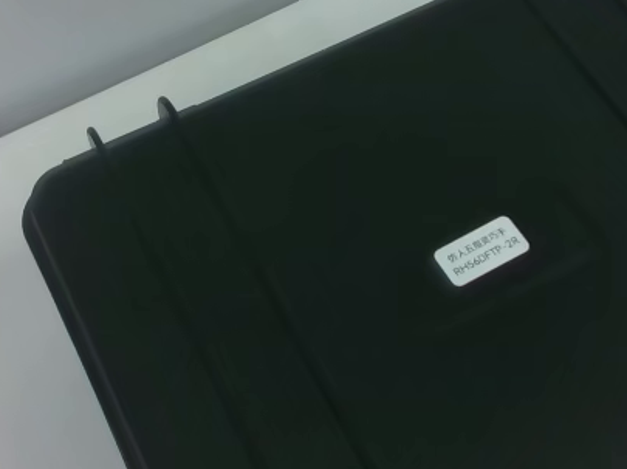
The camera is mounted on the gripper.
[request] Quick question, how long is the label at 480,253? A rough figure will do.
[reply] The overall length of the label at 480,253 works out to 3 cm.
